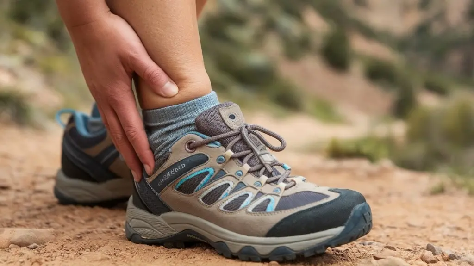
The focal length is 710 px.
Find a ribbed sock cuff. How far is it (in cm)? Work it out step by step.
Location: (181, 109)
Endpoints: (143, 119), (218, 100)
Size in the image = √((218 − 143)² + (119 − 100)²) = 77 px
True size ≈ 9.2 cm
Distance = focal length × true size / size in the image = 710 × 9.2 / 77 = 84.8 cm
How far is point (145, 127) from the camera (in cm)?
87.7
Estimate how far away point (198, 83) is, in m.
0.852
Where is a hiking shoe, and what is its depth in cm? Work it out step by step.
Location: (240, 197)
Endpoints: (138, 182), (371, 222)
Size in the image = √((371 − 138)² + (222 − 182)²) = 236 px
True size ≈ 26.9 cm
Distance = focal length × true size / size in the image = 710 × 26.9 / 236 = 80.9 cm
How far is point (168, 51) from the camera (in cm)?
83.9
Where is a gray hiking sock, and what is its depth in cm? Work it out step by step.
Location: (173, 123)
Endpoints: (150, 143), (213, 91)
Size in the image = √((213 − 150)² + (143 − 91)²) = 82 px
True size ≈ 9.7 cm
Distance = focal length × true size / size in the image = 710 × 9.7 / 82 = 84.0 cm
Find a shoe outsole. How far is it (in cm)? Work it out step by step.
Location: (278, 253)
Endpoints: (131, 240), (368, 232)
Size in the image = √((368 − 131)² + (240 − 232)²) = 237 px
True size ≈ 25.4 cm
Distance = focal length × true size / size in the image = 710 × 25.4 / 237 = 76.1 cm
